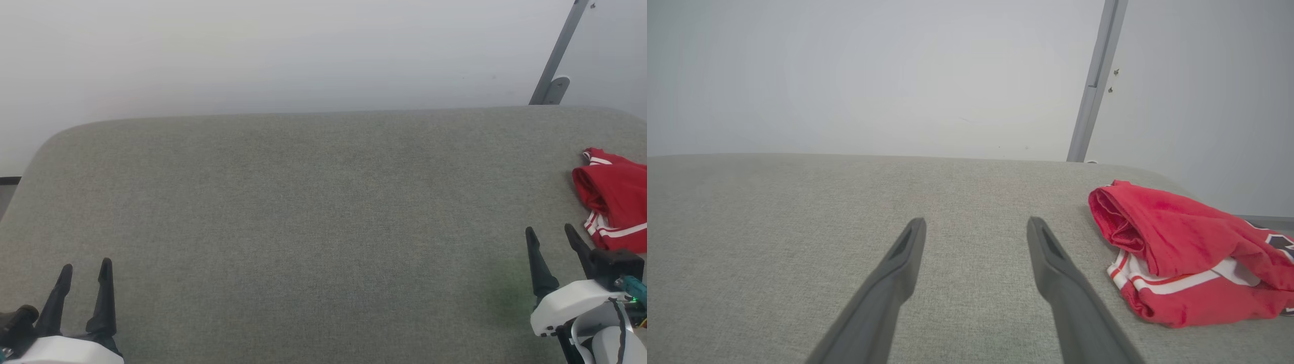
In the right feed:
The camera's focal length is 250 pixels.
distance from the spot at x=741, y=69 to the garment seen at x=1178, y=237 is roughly seventy-nine centimetres
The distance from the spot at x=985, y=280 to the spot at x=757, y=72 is sixty-four centimetres.
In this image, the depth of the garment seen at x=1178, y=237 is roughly twenty-one centimetres.
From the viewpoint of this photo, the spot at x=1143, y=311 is nineteen centimetres away.
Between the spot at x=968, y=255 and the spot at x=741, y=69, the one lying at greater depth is the spot at x=741, y=69.
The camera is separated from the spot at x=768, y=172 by thirty-eight centimetres.
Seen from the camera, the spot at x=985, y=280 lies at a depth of twenty-two centimetres.
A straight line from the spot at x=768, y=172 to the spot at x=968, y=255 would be thirty-five centimetres long.
